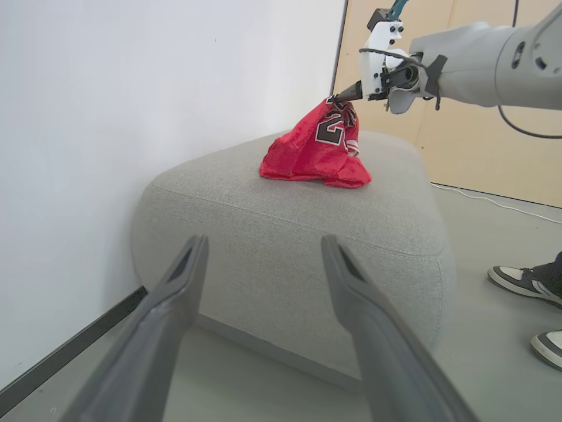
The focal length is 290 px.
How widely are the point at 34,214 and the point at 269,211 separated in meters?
0.347

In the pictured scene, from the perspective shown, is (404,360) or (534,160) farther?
(534,160)

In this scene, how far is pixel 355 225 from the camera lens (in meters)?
0.410

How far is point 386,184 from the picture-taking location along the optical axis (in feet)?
1.742

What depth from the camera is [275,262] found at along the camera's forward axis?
423 mm

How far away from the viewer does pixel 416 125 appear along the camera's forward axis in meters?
1.857

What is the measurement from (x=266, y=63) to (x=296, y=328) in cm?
82.2

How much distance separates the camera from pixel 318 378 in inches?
20.08

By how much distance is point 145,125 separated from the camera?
54.4cm

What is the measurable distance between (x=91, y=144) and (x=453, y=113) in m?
1.962

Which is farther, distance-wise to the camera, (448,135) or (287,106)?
(448,135)

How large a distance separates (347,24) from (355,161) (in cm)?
161.2

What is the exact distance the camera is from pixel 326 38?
145.6 centimetres

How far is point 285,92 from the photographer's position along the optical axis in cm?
113.7

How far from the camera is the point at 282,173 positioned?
478 millimetres

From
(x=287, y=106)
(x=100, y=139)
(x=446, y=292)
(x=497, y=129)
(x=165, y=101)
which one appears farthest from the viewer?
(x=497, y=129)

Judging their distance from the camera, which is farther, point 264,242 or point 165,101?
point 165,101

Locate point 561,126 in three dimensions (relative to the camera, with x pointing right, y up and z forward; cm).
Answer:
(160.5, 48.1, 163.7)

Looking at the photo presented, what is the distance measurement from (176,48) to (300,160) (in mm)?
355

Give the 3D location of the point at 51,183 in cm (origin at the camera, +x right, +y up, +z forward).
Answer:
(-34.5, 4.1, 41.4)

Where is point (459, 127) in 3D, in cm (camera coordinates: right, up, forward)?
(110.5, 51.6, 180.4)

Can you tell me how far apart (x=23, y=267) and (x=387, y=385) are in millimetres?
538

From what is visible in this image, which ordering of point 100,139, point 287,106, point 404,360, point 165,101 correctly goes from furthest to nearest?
1. point 287,106
2. point 165,101
3. point 100,139
4. point 404,360
